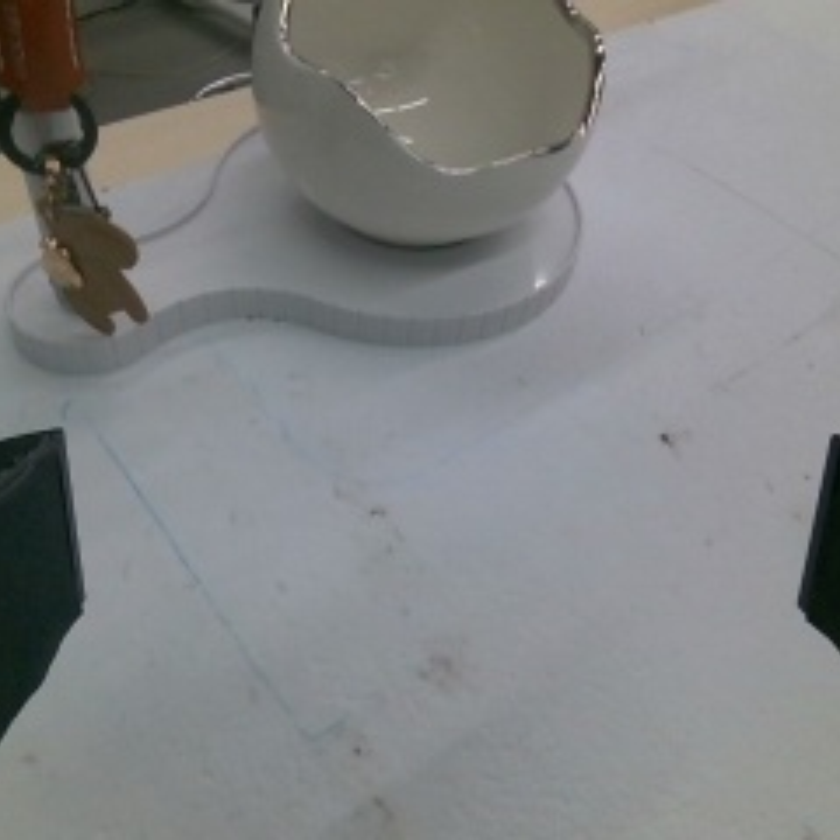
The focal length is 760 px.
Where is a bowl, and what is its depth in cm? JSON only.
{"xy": [428, 96], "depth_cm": 34.3}
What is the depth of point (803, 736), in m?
0.217
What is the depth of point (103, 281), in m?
0.251
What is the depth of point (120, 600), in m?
0.227
